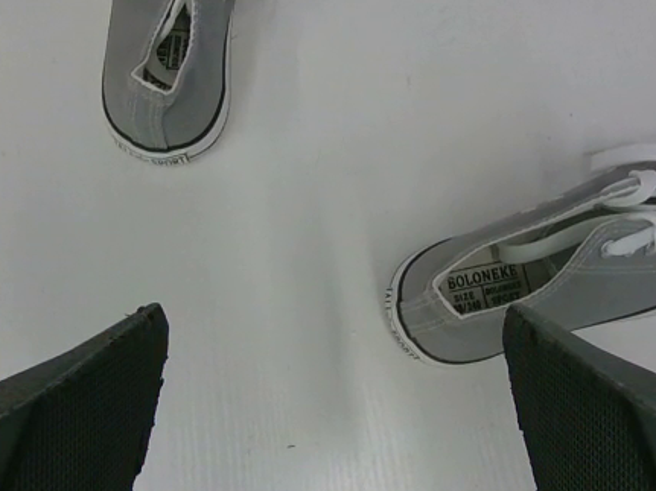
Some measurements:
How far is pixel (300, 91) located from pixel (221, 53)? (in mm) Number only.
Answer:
55
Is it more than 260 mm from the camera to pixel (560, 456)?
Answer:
Nope
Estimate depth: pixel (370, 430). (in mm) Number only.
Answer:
308
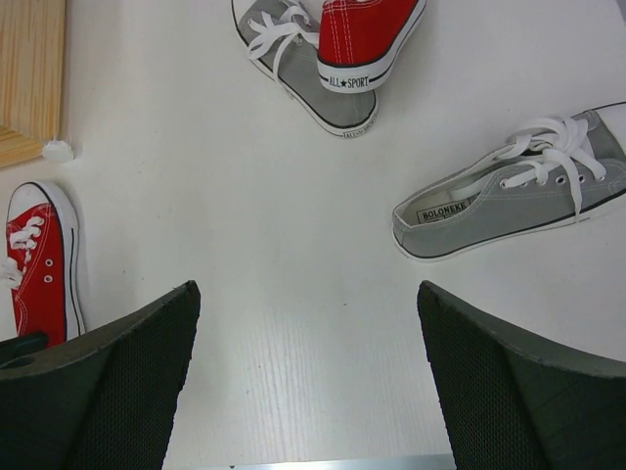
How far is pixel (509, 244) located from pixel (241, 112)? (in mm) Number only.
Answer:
333
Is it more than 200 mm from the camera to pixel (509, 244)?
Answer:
Yep
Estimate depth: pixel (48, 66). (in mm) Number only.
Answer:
511
